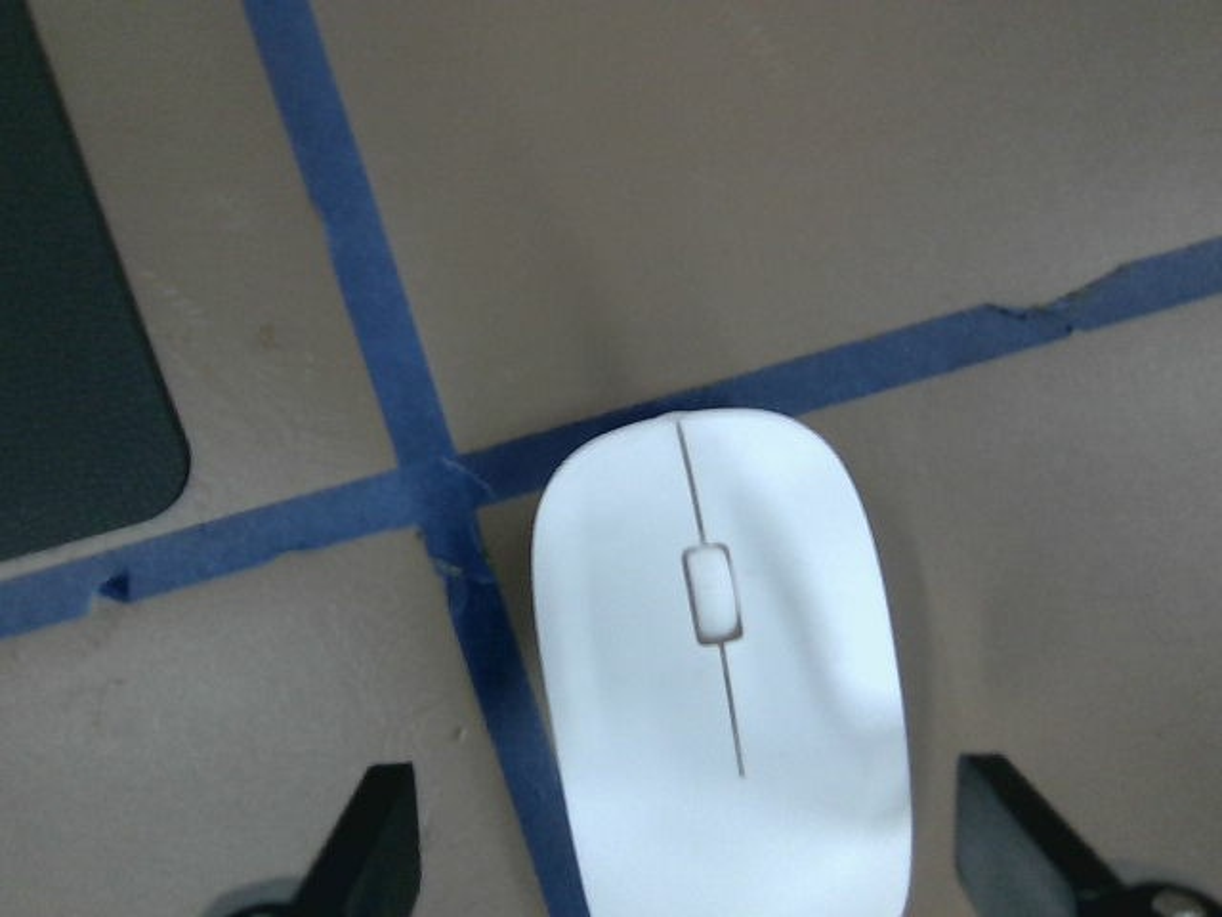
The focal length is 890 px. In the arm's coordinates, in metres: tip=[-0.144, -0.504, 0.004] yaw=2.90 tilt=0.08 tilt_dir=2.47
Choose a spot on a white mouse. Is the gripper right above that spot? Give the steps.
White mouse: at (715, 621)
Spot straight below the gripper: (680, 778)
Error right in the picture: about 0.005 m
Error up in the picture: about 0.033 m
Picture right, in the arm's axes = (cos(yaw), sin(yaw)) = (cos(2.90), sin(2.90)) = (-0.971, 0.239)
Picture up, in the arm's axes = (-sin(yaw), cos(yaw)) = (-0.239, -0.971)
Move = error right * picture right + error up * picture up = 0.005 * (-0.971, 0.239) + 0.033 * (-0.239, -0.971) = (-0.013, -0.031) m
Target = tip + move = (-0.144, -0.504) + (-0.013, -0.031) = (-0.157, -0.535) m
Length of the move = sqrt((-0.013)^2 + (-0.031)^2) = 0.034 m
Lined up (within 0.02 m)? 0.034 >= 0.02, so no
